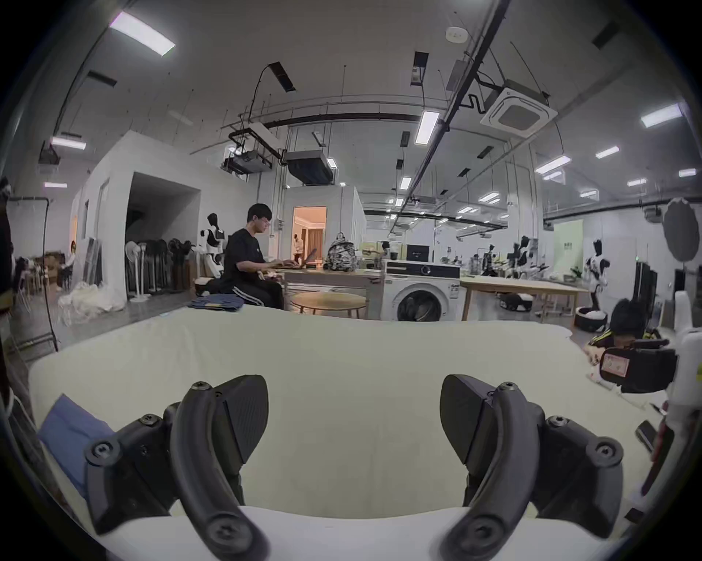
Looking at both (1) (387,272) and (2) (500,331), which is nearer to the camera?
(2) (500,331)

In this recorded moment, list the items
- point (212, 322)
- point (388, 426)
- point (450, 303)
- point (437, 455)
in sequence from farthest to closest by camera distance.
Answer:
1. point (450, 303)
2. point (212, 322)
3. point (388, 426)
4. point (437, 455)

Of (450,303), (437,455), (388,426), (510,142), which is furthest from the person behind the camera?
(510,142)

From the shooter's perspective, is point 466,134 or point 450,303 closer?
point 450,303

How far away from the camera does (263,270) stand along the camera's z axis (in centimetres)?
163.4

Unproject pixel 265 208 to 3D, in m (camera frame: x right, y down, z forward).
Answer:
(-0.765, -0.648, 1.699)

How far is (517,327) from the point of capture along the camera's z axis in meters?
0.867

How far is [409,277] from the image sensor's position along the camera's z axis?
4.855 feet

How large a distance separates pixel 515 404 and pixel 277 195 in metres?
6.904

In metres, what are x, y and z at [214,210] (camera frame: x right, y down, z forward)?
(-3.467, -1.788, 4.371)

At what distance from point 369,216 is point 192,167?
22.103ft

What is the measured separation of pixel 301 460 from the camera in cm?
24.1

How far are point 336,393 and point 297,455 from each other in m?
0.196

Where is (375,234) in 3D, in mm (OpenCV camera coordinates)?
(1008, -1924, 8489)

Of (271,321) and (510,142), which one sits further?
(510,142)

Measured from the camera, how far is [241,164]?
4782mm

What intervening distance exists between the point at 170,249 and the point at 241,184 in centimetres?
297.5

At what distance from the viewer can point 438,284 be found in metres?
1.463

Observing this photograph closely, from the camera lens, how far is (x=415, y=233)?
805.8 cm

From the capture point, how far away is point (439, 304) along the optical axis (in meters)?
1.502

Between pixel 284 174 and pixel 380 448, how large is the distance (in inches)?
286.59

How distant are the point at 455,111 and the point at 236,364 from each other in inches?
176.77

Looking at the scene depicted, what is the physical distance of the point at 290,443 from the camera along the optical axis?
275 mm
